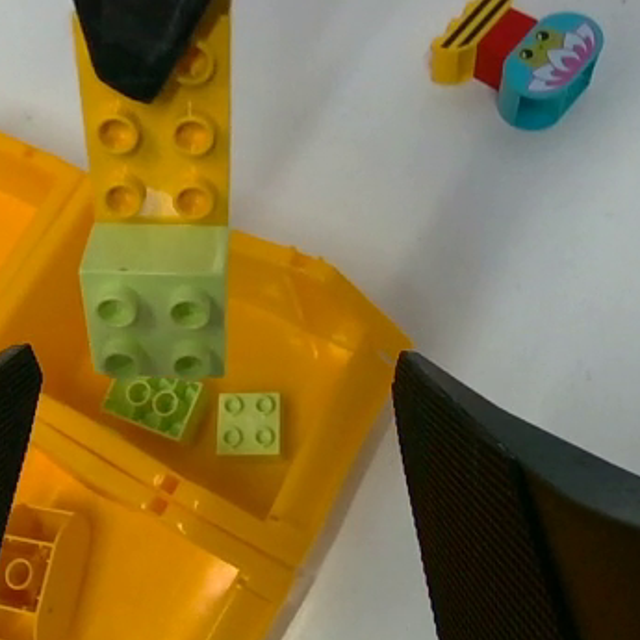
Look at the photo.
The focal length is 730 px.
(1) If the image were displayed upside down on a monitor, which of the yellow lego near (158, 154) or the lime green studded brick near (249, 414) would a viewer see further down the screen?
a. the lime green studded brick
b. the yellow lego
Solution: b
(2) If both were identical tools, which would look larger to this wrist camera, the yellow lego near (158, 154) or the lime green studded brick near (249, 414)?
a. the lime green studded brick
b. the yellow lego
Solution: b
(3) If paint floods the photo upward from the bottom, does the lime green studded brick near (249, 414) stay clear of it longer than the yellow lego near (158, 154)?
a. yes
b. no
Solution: b
